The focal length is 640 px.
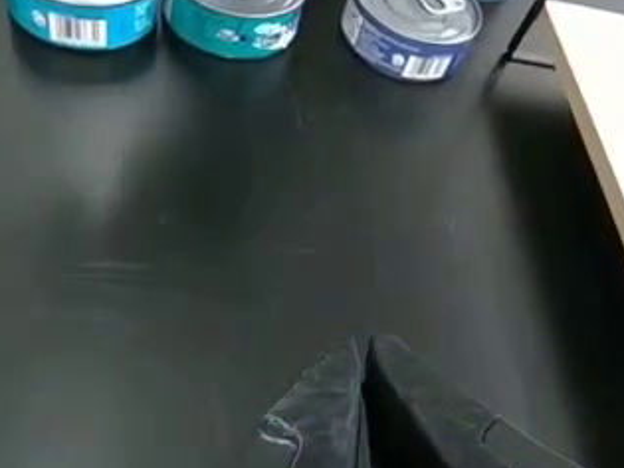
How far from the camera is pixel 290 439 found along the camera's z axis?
0.227ft

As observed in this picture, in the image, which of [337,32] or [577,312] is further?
[337,32]

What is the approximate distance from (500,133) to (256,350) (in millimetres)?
221

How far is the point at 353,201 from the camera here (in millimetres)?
343

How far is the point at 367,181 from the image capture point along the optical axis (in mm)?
354

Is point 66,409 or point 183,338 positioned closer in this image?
point 66,409

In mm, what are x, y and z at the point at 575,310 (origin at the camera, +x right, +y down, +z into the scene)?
(138, 40, 338)

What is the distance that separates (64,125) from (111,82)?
4.1 centimetres

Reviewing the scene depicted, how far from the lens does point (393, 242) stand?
0.33 meters

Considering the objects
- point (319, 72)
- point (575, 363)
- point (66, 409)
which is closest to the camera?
point (66, 409)

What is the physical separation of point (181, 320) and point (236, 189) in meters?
0.08

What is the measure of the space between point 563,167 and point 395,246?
14.2 centimetres

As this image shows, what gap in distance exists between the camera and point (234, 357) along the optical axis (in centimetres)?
27.4

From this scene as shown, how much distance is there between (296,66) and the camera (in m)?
0.40

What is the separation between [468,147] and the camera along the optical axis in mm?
392

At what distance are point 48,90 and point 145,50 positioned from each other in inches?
2.45

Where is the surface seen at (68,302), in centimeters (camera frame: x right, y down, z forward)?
(-10.2, 2.9, 27.0)

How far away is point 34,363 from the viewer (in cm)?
25.1

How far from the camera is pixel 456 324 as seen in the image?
0.31 meters

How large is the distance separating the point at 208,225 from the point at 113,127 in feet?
0.24

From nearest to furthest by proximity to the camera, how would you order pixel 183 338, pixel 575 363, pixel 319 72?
pixel 183 338
pixel 575 363
pixel 319 72

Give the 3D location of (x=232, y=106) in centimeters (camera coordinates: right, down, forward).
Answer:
(-4.4, -7.0, 36.2)

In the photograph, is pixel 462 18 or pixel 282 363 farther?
pixel 462 18
